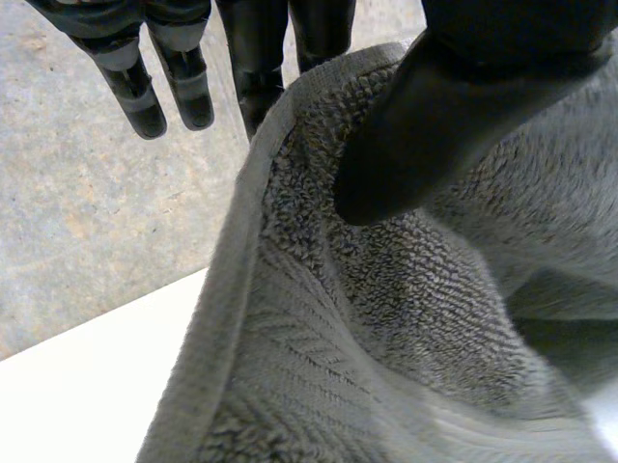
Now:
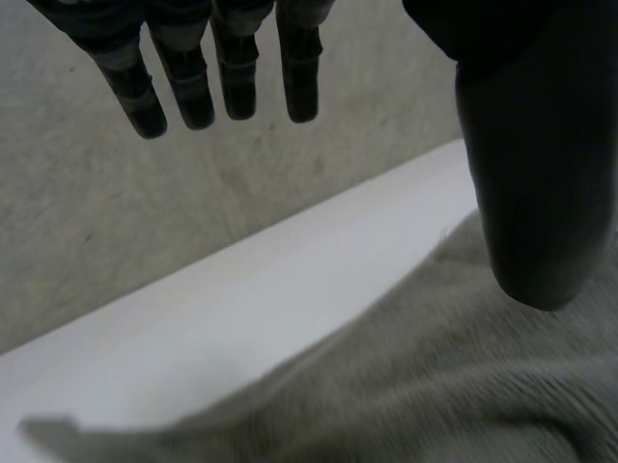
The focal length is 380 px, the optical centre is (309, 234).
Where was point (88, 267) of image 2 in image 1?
[154, 254]
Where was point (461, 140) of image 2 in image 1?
hidden
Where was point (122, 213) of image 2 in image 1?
[181, 209]
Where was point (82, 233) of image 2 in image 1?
[150, 226]
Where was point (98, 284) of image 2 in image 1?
[162, 267]
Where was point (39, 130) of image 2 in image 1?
[118, 142]
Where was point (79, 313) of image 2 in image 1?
[147, 290]
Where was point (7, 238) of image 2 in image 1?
[94, 229]
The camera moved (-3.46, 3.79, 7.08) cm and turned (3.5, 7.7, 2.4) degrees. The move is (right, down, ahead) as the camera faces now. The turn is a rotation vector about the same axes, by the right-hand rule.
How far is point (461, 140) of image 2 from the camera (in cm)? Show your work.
In image 1: hidden, so can't triangulate
Depth ~ 96.2 cm
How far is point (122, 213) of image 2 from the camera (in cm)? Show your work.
In image 1: (181, 209)
Lens distortion: small
Without the rotation = (181, 209) rotated by (-3.5, -7.7, -2.4) degrees = (121, 238)
Parallax in y = 238 - 213 = 25 px
Pixels from centre = 238 - 234 = 4 px
Depth = (focal length * move down - pixels from centre * move ahead) / parallax = (380 * 3.79 - 4 * 7.08) / 25 = (1440.2 - 28.32) / 25 = 1411.88 / 25 = 56.5 cm
